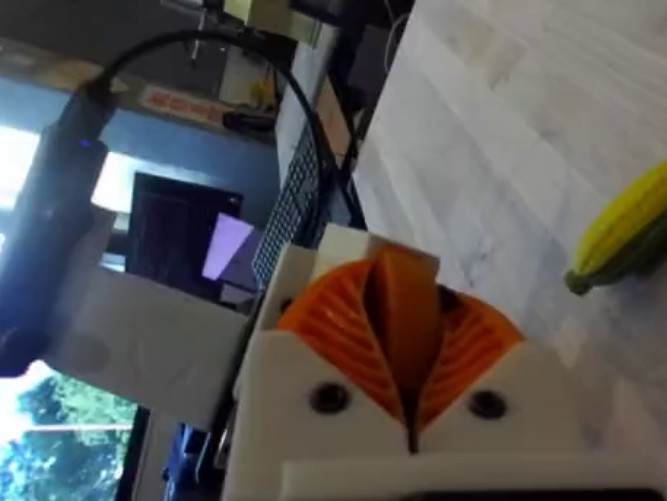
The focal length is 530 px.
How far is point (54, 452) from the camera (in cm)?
348.3
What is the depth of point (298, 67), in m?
2.660
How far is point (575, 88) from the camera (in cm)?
37.5
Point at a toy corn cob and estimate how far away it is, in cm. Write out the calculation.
Location: (641, 221)
Endpoints: (612, 200), (665, 253)
Span in pixels = √((665 - 612)² + (253 - 200)²) = 75 px
Physical span ≈ 4.0 cm
Distance from the camera = focal length × physical span / span in pixels = 530 × 4.0 / 75 = 28.3 cm
